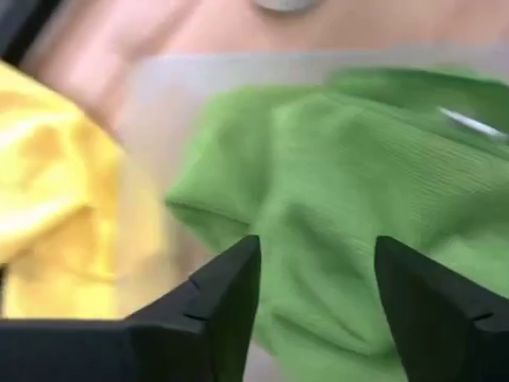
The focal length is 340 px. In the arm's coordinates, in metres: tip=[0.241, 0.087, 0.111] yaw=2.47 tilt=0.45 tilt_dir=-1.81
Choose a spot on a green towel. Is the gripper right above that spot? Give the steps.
Green towel: at (332, 165)
Where the gripper would land: (343, 232)
Offset right in the picture ≈ -0.001 m
Offset up in the picture ≈ 0.036 m
Picture right, in the arm's axes = (cos(yaw), sin(yaw)) = (cos(2.47), sin(2.47)) = (-0.783, 0.622)
Picture up, in the arm's axes = (-sin(yaw), cos(yaw)) = (-0.622, -0.783)
Move = offset right × picture right + offset up × picture up = -0.001 × (-0.783, 0.622) + 0.036 × (-0.622, -0.783) = (-0.022, -0.029) m
Target = tip + move = (0.241, 0.087) + (-0.022, -0.029) = (0.219, 0.058) m
Distance to move = √((-0.022)² + (-0.029)²) = 0.036 m
Lined up (within 0.02 m)? 0.036 ≥ 0.02, so no
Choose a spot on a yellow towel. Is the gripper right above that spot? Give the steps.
Yellow towel: at (37, 162)
Where the gripper would land: (343, 232)
Offset right in the picture ≈ -0.221 m
Offset up in the picture ≈ 0.049 m
Picture right, in the arm's axes = (cos(yaw), sin(yaw)) = (cos(2.47), sin(2.47)) = (-0.783, 0.622)
Picture up, in the arm's axes = (-sin(yaw), cos(yaw)) = (-0.622, -0.783)
Move = offset right × picture right + offset up × picture up = -0.221 × (-0.783, 0.622) + 0.049 × (-0.622, -0.783) = (0.143, -0.176) m
Target = tip + move = (0.241, 0.087) + (0.143, -0.176) = (0.384, -0.089) m
Distance to move = √(0.143² + (-0.176)²) = 0.227 m
Lined up (within 0.02 m)? 0.227 ≥ 0.02, so no
